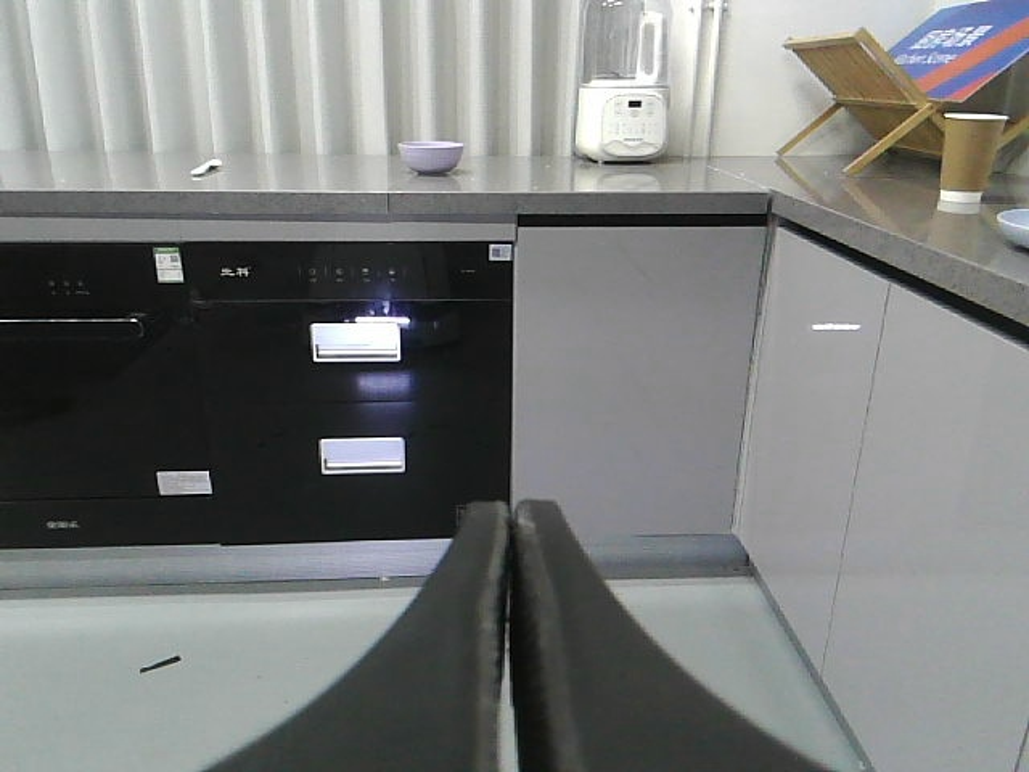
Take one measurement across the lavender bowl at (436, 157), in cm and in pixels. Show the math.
True size: about 11.1 cm
Endpoints: (402, 157), (459, 157)
Apparent size = 459 - 402 = 57 px
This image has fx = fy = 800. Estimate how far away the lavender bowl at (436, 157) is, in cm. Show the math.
Distance = focal length * true size / apparent size = 800 * 11.1 / 57 = 155.8 cm
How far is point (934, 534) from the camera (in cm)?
96.6
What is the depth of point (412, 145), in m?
1.604
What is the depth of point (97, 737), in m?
1.292
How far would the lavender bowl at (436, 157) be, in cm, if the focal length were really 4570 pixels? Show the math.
Distance = focal length * true size / apparent size = 4570 * 11.1 / 57 = 889.9 cm
